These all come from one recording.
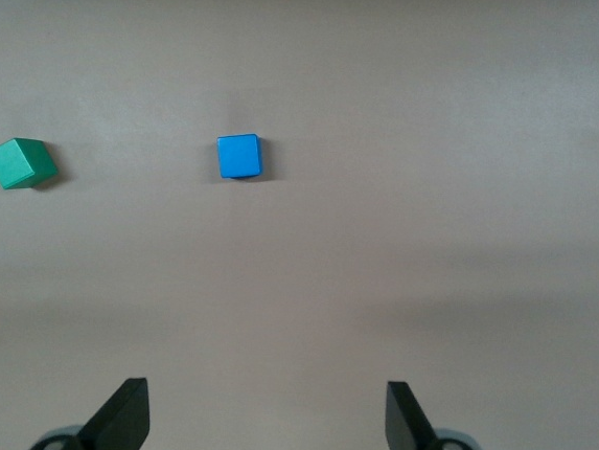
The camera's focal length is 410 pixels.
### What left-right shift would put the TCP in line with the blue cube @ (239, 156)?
Left: 5.7 cm

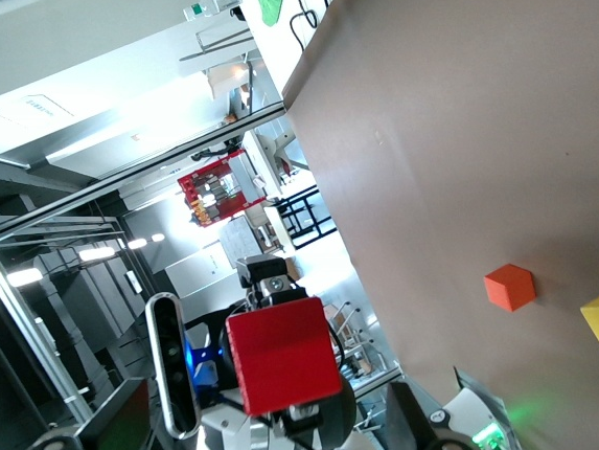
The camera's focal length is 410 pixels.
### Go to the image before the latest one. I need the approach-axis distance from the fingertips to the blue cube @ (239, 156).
34.4 cm

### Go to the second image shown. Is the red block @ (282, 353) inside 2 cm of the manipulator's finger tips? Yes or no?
No

